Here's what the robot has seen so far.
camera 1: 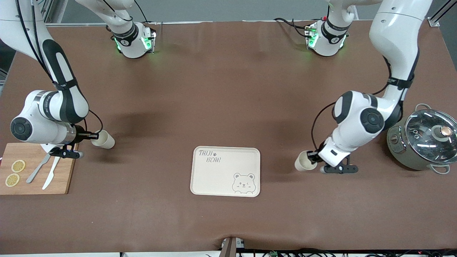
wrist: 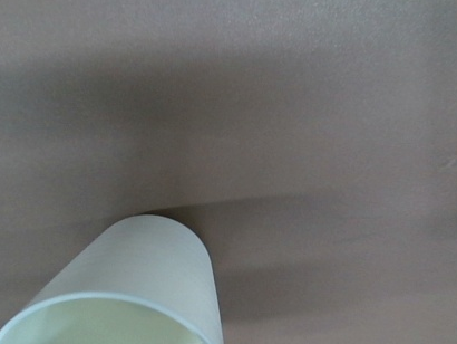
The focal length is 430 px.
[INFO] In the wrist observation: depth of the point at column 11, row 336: 14 cm
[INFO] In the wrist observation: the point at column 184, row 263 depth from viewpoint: 15 cm
